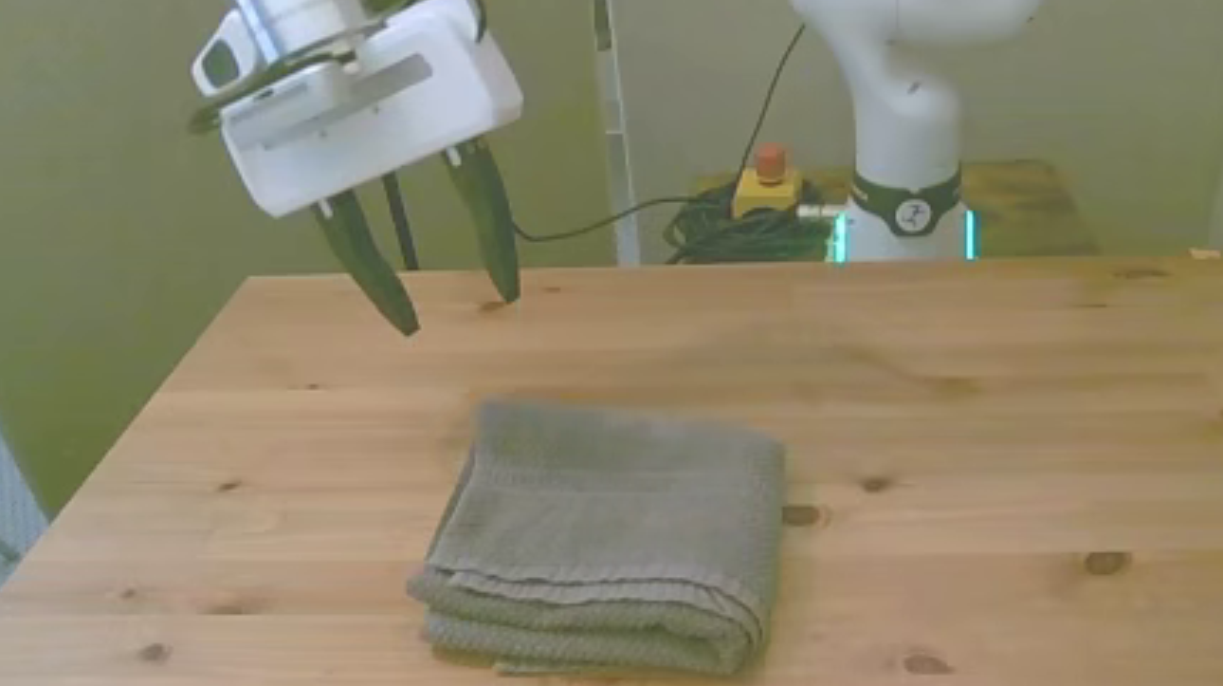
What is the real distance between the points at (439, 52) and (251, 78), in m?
0.132
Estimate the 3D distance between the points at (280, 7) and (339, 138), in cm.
8.2
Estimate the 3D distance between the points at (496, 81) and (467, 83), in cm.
1.7
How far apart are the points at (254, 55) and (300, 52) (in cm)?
2.8
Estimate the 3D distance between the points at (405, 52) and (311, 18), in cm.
5.2
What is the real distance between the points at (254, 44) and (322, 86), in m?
0.043
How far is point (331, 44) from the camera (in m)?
0.641
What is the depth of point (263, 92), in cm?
66.5
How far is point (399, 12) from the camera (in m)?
0.640
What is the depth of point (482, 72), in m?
0.627
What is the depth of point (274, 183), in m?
0.702
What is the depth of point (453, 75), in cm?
62.8
